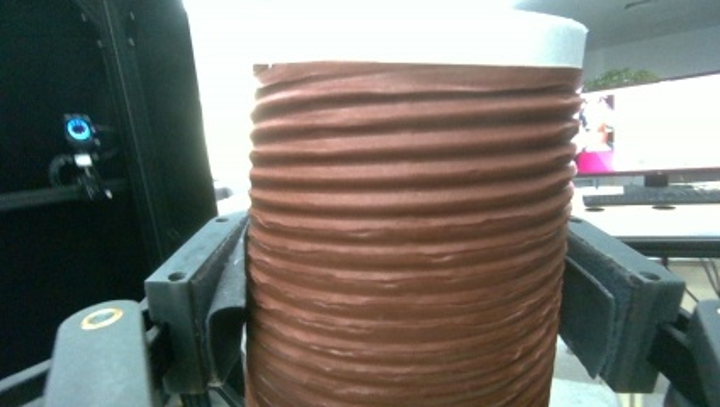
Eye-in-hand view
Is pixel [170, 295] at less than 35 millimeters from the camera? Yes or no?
No.
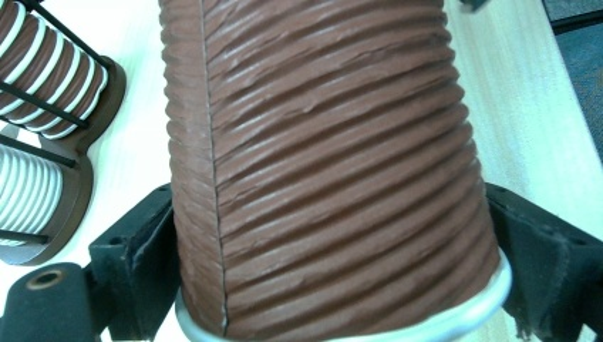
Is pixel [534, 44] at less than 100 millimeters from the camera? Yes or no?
No.
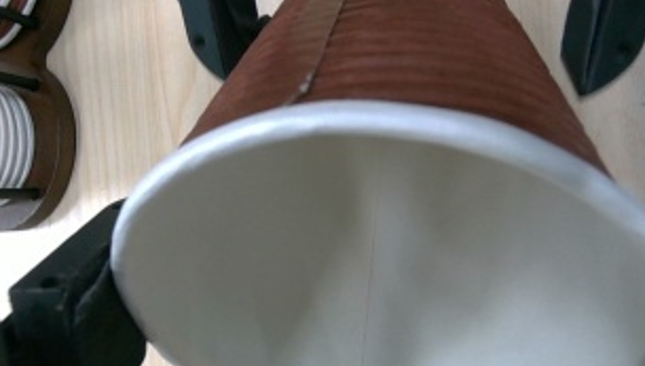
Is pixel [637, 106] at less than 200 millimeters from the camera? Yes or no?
Yes.
